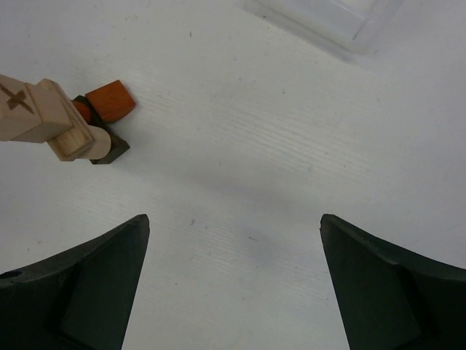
### Cropping away the half of the image without the tan block at pixel (20, 117), which half would be kept, right or left?
A. right
B. left
B. left

### Making a two-panel strip of the tan block at pixel (20, 117) and the orange block at pixel (112, 101) arranged as they are in the photo, which panel goes on the left, the orange block at pixel (112, 101) or the tan block at pixel (20, 117)?
A. the tan block
B. the orange block
A. the tan block

